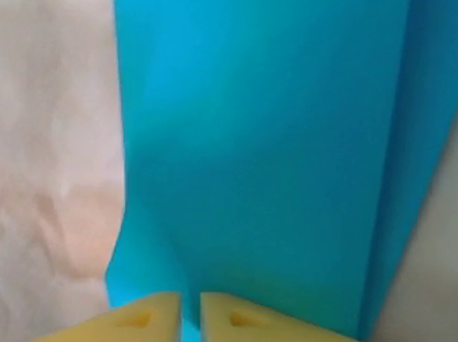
Q: Is the thin turquoise-blue paper sheet seen at (302, 27) less than 120 millimetres away from the gripper tips or not?
A: yes
